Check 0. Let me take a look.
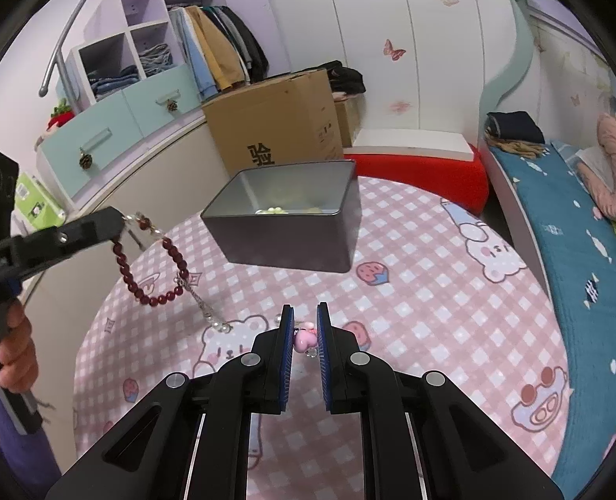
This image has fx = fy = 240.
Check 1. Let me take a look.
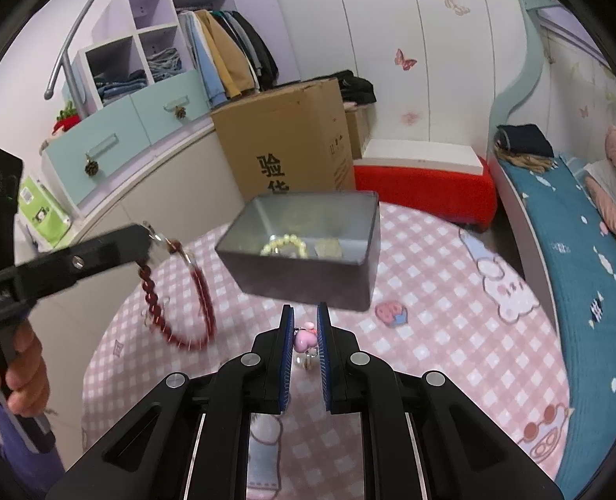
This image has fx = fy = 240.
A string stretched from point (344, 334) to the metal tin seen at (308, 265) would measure 10 cm.
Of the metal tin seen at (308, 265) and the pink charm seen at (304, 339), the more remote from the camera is the metal tin.
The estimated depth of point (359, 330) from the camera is 20 cm.
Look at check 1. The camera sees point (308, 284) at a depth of 21 cm.
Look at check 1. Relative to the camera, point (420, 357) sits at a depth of 17 cm.
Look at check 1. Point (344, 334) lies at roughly 10 cm from the camera.
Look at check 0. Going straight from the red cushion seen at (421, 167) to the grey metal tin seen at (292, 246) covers 110 cm.
